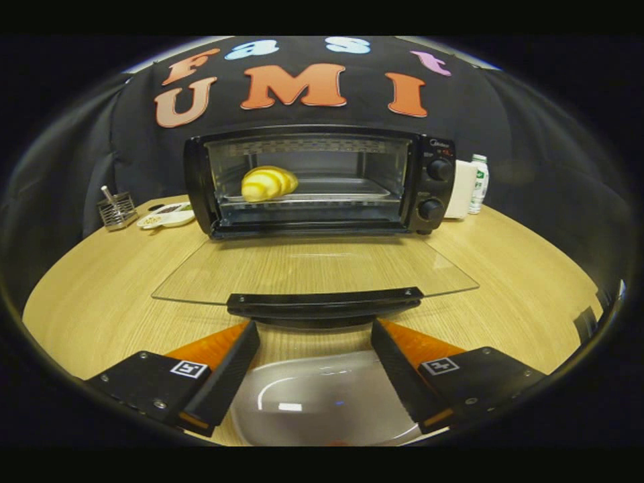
[request] What's the depth of the square black-and-white marker at pixel 189,368 in this frame? A rough figure will do.
[reply] around 64mm
[request] Which of these two is further from the camera: the bottle at pixel 479,183, the surface at 182,316?
[reply] the bottle at pixel 479,183
[request] Determine whether the surface at 255,314 is positioned farther from the camera than the surface at 153,137.
[reply] no
[request] The surface at 174,162 is how far from the camera? A rough figure will do.
[reply] around 664mm
